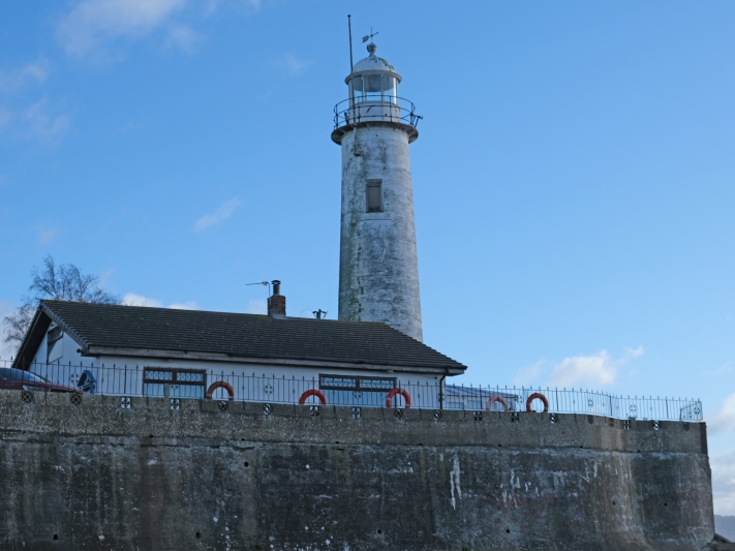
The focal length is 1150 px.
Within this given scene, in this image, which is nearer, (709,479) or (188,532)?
(188,532)

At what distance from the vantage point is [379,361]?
31.8 meters

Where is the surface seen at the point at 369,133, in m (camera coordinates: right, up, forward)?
(0.07, 5.11, 41.44)

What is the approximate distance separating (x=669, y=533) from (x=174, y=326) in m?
14.6

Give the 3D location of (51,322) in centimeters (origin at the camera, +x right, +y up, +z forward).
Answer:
(-890, -131, 3240)

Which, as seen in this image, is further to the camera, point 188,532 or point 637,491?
point 637,491

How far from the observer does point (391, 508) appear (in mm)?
27247

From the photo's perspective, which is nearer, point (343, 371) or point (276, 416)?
point (276, 416)

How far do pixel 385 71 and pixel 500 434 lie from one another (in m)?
17.7

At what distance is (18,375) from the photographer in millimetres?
25452

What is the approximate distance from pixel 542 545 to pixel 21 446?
1268cm

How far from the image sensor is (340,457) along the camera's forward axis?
89.2ft

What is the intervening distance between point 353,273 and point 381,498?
14409 mm

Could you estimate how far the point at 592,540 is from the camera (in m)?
29.0

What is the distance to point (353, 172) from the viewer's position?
41.4m

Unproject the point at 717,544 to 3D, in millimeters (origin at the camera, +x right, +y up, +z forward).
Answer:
(9683, -7426, 31694)

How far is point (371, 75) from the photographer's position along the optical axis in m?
42.2

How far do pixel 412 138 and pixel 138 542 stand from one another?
22205 mm

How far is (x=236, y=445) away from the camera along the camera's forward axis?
26205 millimetres

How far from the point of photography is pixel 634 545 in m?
29.6

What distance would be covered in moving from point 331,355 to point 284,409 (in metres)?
4.84
